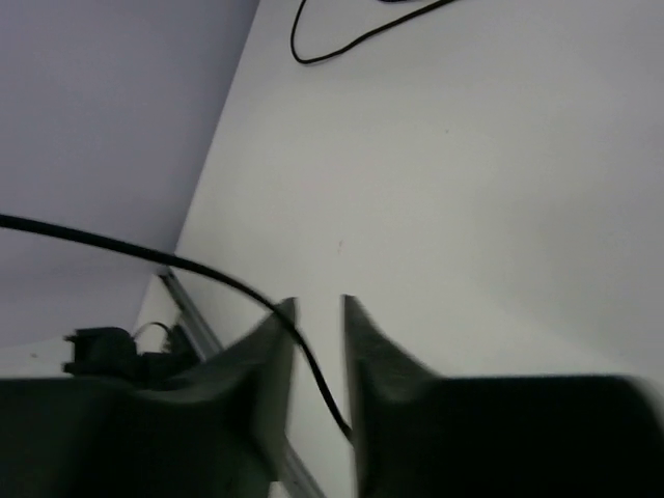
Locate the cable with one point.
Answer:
(157,254)

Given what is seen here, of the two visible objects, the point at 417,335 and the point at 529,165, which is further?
the point at 417,335

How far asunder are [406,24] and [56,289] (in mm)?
699

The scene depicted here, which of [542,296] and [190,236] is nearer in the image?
[542,296]

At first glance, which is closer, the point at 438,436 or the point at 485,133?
the point at 438,436

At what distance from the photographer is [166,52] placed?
67.7 centimetres

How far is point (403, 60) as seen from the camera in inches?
14.42

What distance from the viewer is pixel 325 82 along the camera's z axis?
46.1 cm

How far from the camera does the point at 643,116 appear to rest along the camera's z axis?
21.0cm

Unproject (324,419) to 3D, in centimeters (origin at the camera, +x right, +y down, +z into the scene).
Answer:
(-0.8, 14.2, 34.7)

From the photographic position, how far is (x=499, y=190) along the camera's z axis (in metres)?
0.266

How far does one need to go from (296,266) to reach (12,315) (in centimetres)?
57.1

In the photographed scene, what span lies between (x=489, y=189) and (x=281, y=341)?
216 mm

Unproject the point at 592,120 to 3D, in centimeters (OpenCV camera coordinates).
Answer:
(14.6, -7.4, 22.9)

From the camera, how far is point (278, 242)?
0.465 meters

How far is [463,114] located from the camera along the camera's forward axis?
0.302m

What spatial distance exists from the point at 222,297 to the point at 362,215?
0.269 meters

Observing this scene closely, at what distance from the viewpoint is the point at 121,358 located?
49.0 centimetres
